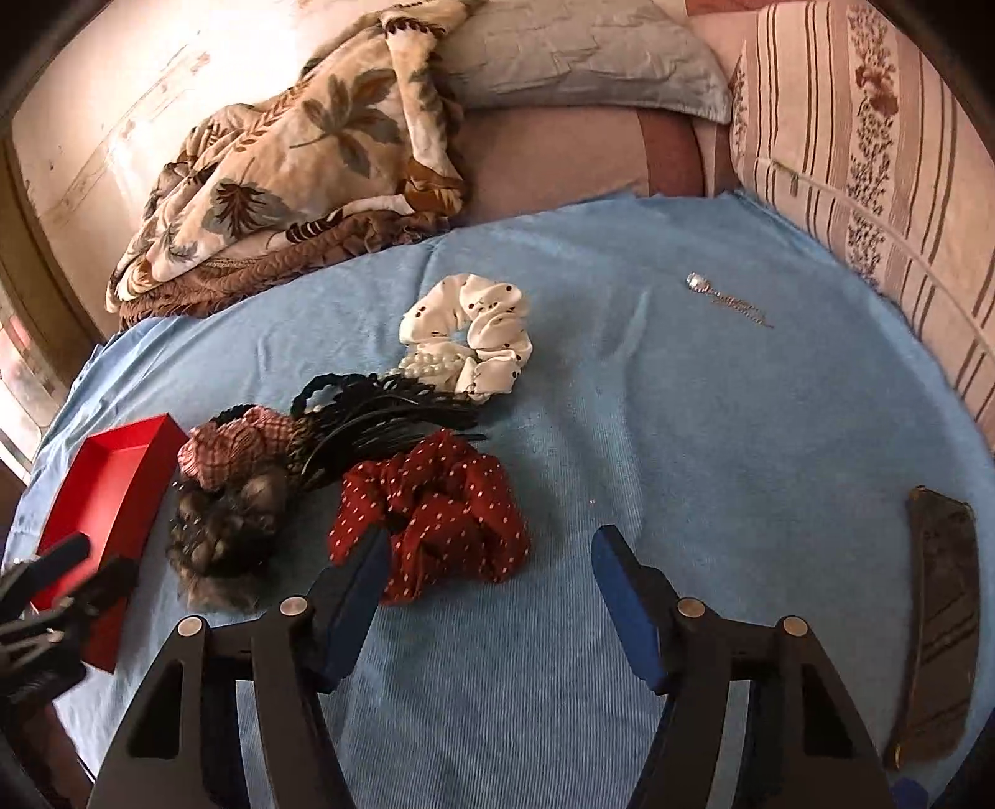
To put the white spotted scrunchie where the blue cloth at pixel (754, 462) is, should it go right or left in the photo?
right

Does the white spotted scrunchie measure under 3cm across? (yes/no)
no

